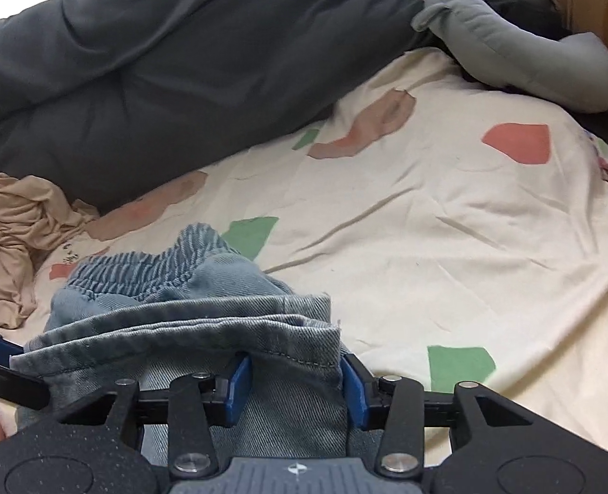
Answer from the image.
Q: Tell me how far into the scene the point at (x=513, y=330) sits, measured from the camera.
a. 19 centimeters b. 11 centimeters
A: a
Q: How far from the camera would you say the point at (x=94, y=272) is?
a. 47 centimeters b. 33 centimeters c. 23 centimeters
A: c
Q: What distance separates the point at (x=38, y=53) from the camera?
a. 21 centimeters b. 38 centimeters
A: b
Q: Camera-to-point at (x=188, y=136) range?
a. 179 centimeters b. 48 centimeters c. 93 centimeters d. 25 centimeters
A: b
Q: Identify whichever of the point at (x=174, y=315) and the point at (x=561, y=297) lies farther from the camera.
a. the point at (x=561, y=297) b. the point at (x=174, y=315)
A: a
Q: Work out how far the point at (x=144, y=6) is from the camera's viewpoint.
a. 39 centimeters b. 18 centimeters c. 82 centimeters
A: a
Q: Based on this photo, what's the distance between the point at (x=561, y=297) and the point at (x=38, y=53)?
a. 142 centimeters b. 567 centimeters c. 284 centimeters d. 71 centimeters
A: d
Q: Straight-line distance, the point at (x=513, y=330) to the point at (x=174, y=315)?
a. 35 centimeters b. 20 centimeters c. 62 centimeters d. 108 centimeters
A: b
